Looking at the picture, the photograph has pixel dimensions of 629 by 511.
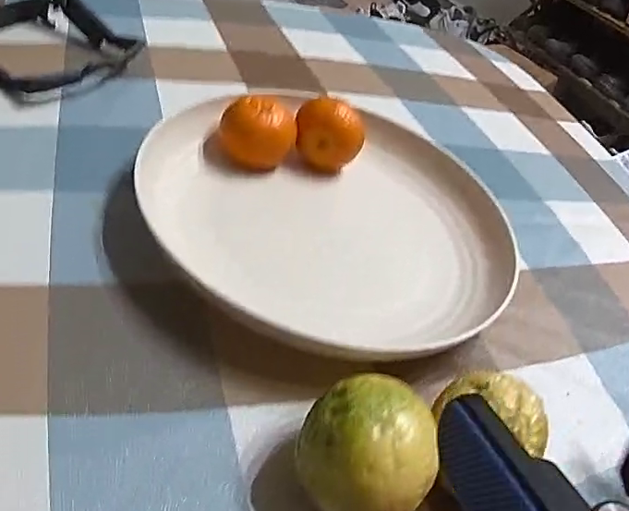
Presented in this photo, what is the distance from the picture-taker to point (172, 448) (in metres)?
0.18

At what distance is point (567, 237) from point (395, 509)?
267 millimetres

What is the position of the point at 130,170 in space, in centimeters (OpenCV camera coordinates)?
(-9.7, -4.5, 29.0)

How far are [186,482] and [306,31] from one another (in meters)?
0.44

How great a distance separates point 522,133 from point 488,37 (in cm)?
161.9

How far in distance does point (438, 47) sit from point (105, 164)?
42.7 centimetres

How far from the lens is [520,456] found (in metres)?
0.09

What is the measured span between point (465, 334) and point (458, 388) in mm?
36

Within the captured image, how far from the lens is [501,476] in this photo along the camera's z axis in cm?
9.1

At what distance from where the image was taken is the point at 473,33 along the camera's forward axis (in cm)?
193.3

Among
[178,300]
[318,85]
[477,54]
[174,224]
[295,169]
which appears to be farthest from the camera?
[477,54]

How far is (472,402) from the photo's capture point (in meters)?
0.11

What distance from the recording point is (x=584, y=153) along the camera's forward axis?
48.6cm

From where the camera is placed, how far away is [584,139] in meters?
0.51

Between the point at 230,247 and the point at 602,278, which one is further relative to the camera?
the point at 602,278

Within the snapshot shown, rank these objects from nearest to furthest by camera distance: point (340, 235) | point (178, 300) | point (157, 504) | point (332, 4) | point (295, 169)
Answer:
point (157, 504), point (178, 300), point (340, 235), point (295, 169), point (332, 4)

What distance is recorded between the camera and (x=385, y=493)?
6.23 inches

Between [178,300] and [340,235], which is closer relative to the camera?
[178,300]

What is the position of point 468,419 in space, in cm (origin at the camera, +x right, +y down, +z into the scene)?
(3.1, 3.2, 10.7)

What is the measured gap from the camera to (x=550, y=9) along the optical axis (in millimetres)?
1693

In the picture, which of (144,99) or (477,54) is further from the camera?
(477,54)

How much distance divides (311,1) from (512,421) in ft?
6.96

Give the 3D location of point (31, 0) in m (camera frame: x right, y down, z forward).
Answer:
(-0.221, -0.208, 0.385)
